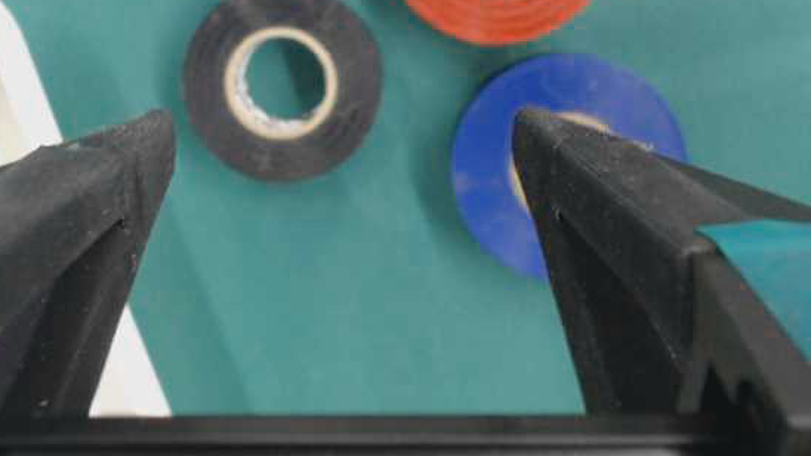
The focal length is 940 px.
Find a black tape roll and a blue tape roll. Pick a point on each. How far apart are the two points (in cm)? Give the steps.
Black tape roll: pixel (270, 148), depth ≈ 32.1 cm
Blue tape roll: pixel (582, 86), depth ≈ 30.6 cm
Gap across the image ≈ 10.4 cm
Depth gap = 32.1 - 30.6 = 1.5 cm
Distance = √(gap across the image² + depth gap²) = √(10.4² + 1.5²) = 10.5 cm
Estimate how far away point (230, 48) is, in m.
0.319
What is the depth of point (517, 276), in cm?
33.3
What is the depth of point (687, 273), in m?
0.098
